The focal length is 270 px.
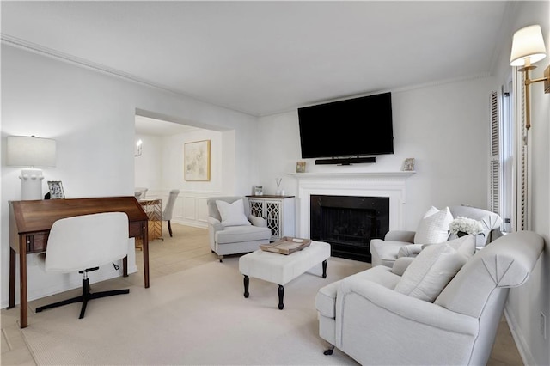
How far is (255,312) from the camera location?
96.4 inches

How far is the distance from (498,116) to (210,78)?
10.7 feet

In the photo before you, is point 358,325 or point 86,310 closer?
point 358,325

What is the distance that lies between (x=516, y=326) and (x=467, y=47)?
99.2 inches

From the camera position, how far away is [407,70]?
3.31 m

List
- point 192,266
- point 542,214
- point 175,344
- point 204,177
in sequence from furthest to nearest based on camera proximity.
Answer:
point 204,177, point 192,266, point 175,344, point 542,214

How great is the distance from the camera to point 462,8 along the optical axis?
82.1 inches

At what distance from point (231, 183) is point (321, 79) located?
260 cm

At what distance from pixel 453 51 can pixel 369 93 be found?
4.42ft

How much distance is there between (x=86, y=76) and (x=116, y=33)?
3.36ft

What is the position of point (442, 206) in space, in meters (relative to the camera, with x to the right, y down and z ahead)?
(2.26, 0.32, 3.68)

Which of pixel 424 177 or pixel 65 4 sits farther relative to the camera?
pixel 424 177

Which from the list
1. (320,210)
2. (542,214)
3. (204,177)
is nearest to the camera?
(542,214)

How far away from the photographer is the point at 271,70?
330cm

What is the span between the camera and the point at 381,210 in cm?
407

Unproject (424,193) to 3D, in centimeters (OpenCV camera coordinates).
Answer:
(208, 15, 380)

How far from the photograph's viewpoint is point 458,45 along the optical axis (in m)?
2.68

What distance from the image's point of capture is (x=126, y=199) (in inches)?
129

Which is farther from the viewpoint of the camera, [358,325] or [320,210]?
[320,210]

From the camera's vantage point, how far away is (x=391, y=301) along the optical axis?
148 cm

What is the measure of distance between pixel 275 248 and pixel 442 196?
8.06 feet

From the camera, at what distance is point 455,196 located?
11.8 feet

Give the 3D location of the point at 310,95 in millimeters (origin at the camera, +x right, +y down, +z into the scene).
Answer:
(558, -1366, 4262)
